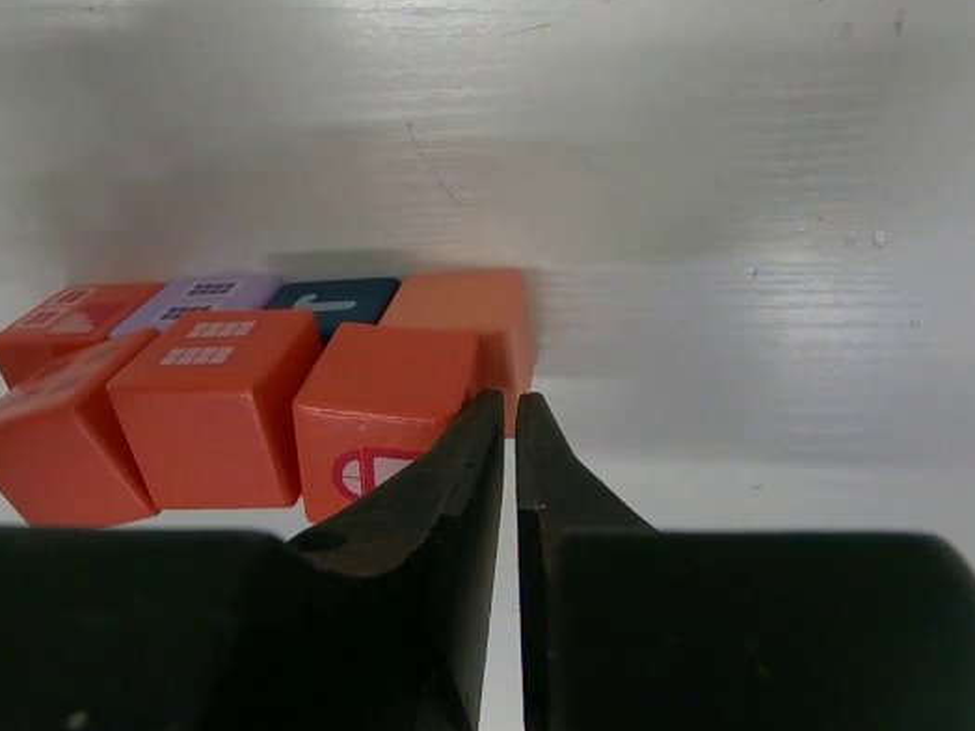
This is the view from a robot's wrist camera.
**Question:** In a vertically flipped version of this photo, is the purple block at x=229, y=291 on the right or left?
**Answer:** left

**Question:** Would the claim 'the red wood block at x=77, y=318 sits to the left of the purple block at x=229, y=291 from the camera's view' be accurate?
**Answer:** yes

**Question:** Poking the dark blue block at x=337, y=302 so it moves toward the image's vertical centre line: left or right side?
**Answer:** left

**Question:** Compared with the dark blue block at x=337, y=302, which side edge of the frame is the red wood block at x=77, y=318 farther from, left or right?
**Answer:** right

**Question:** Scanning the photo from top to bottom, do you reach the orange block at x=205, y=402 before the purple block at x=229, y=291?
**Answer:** no

